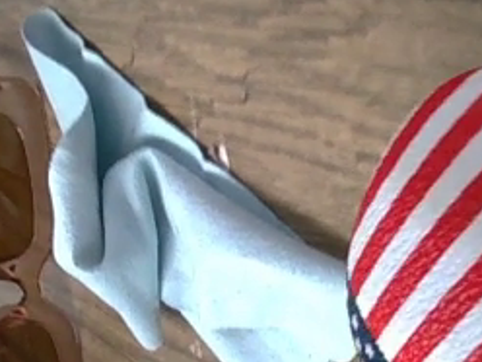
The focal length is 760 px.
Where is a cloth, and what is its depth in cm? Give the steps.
Pixel: (156, 226)
Opposite edges: (98, 294), (212, 161)
Span in pixels = √((212 - 98)² + (294 - 161)²) = 175 px
Real span ≈ 4.7 cm
Distance from the camera = focal length × real span / span in pixels = 760 × 4.7 / 175 = 20.4 cm
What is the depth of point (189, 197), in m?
0.185
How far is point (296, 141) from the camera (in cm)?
16.3
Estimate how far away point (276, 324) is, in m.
0.183
